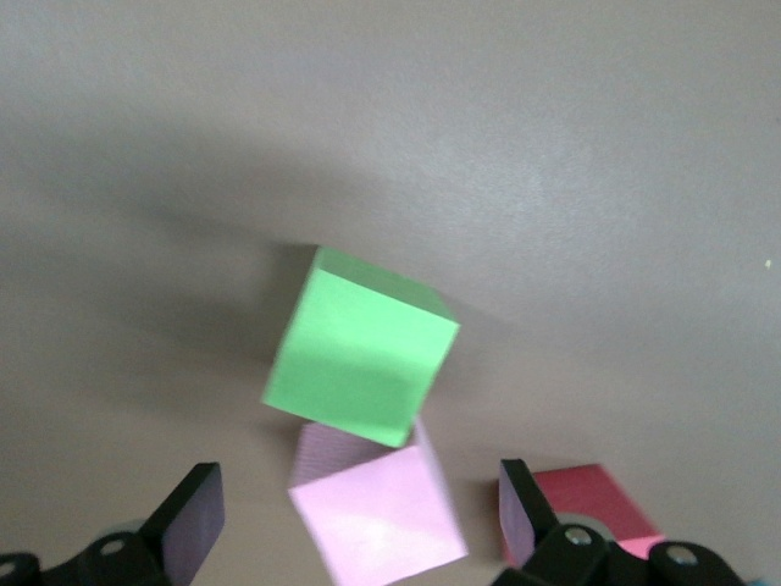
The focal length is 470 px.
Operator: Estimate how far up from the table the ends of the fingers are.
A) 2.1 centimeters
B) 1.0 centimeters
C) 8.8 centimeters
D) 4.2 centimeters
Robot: C
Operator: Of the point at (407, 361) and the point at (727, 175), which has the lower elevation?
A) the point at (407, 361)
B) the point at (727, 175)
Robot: B
